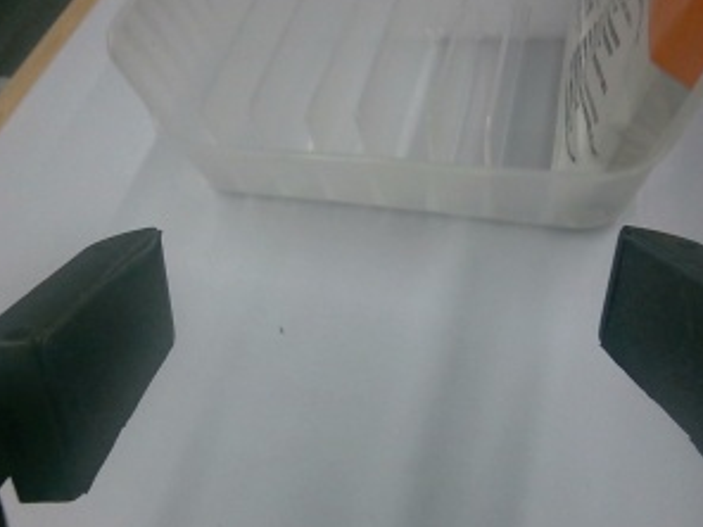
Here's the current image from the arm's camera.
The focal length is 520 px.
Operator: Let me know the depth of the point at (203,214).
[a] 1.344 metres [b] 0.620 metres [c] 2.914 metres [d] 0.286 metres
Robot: [d] 0.286 metres
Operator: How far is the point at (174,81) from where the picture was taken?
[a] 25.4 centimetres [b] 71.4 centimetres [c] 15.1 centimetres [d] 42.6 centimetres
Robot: [a] 25.4 centimetres
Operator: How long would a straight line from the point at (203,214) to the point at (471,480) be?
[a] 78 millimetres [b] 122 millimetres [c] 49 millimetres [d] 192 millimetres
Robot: [d] 192 millimetres
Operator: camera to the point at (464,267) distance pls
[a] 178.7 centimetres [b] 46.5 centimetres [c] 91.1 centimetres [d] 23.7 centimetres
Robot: [d] 23.7 centimetres
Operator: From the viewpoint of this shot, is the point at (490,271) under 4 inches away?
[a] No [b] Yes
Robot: [a] No
